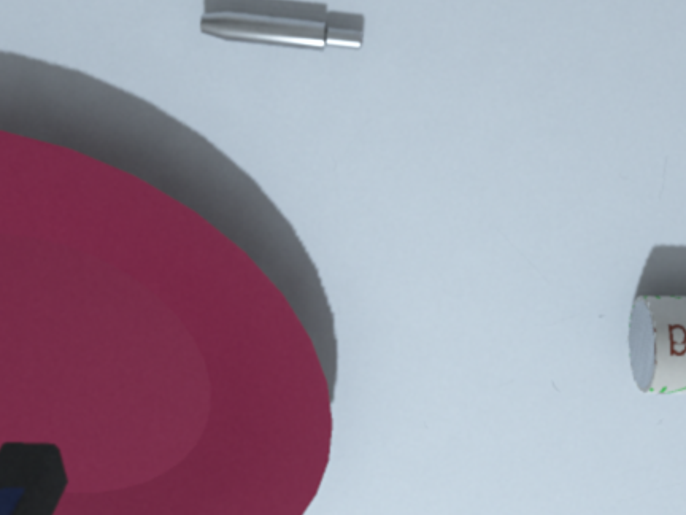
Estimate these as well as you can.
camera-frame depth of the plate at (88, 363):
11.9 inches
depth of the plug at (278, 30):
8.7 inches
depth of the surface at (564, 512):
13.3 inches
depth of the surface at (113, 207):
9.8 inches
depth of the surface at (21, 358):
11.9 inches
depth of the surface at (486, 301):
10.9 inches
